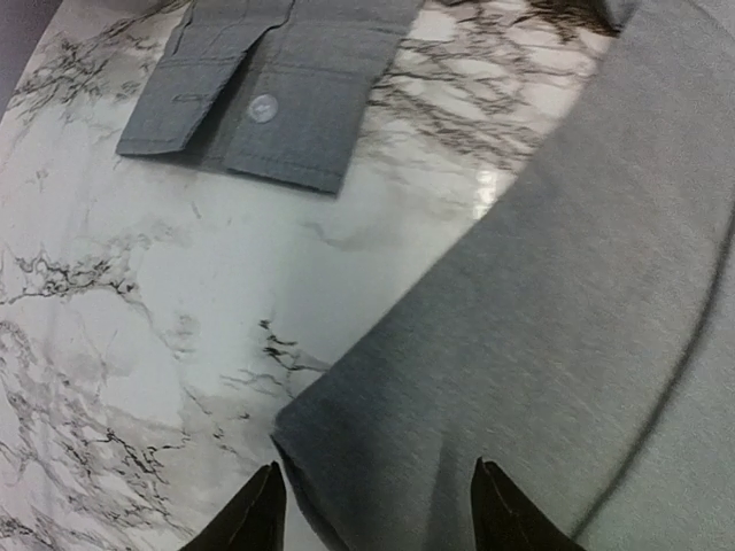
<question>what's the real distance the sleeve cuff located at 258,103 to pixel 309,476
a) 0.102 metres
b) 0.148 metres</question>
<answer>b</answer>
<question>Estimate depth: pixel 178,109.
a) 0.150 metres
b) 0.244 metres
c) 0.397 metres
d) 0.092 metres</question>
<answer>a</answer>
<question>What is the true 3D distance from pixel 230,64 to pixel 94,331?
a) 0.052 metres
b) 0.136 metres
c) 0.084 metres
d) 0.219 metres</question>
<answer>b</answer>
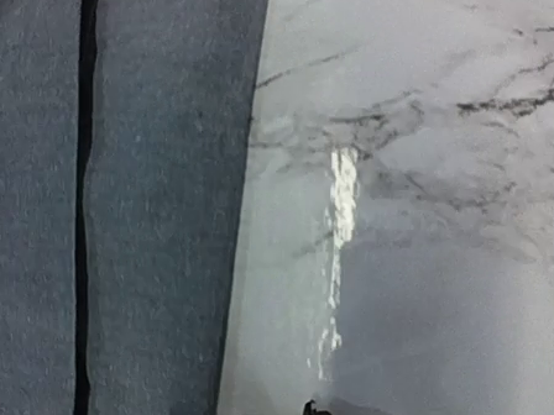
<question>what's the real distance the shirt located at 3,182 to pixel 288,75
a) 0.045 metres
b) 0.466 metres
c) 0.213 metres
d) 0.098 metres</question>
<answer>d</answer>
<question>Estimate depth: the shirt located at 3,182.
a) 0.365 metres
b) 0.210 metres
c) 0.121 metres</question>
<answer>c</answer>
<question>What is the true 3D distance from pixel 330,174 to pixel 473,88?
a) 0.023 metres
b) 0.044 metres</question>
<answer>b</answer>
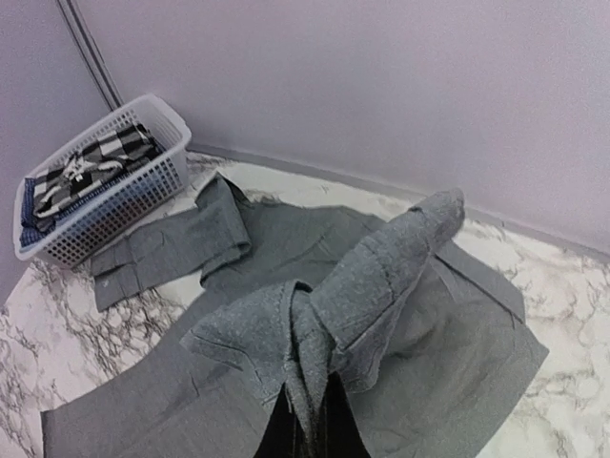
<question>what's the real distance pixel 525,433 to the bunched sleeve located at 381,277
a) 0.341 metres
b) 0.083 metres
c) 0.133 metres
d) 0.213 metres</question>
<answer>a</answer>
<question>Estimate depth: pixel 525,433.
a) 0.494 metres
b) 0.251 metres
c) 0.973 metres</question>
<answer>b</answer>
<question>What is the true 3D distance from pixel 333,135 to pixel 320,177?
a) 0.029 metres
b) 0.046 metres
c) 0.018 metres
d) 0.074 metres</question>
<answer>d</answer>
